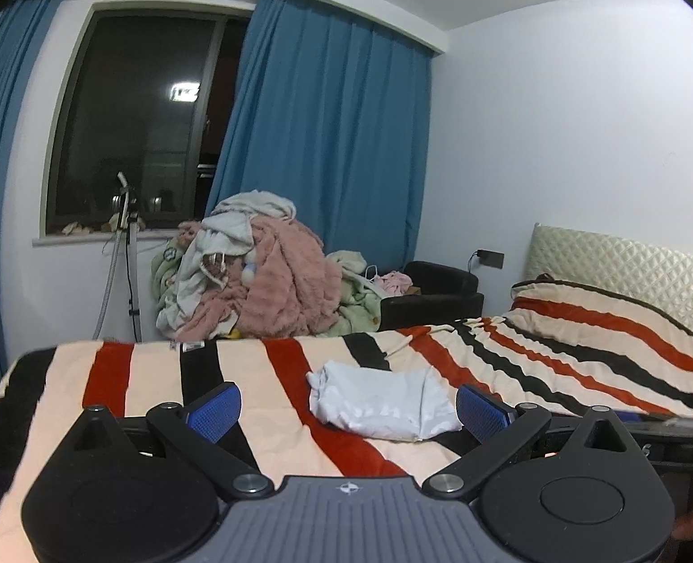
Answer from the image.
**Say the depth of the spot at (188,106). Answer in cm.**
Estimated at 161.0 centimetres.

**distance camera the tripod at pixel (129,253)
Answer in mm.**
Around 1258 millimetres.

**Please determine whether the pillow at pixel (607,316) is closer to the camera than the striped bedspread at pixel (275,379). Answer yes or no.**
no

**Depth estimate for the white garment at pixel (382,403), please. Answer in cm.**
It's roughly 61.9 centimetres from the lens.

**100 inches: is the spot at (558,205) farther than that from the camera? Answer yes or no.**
no

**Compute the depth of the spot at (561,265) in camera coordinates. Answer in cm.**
Estimated at 137.3 centimetres.

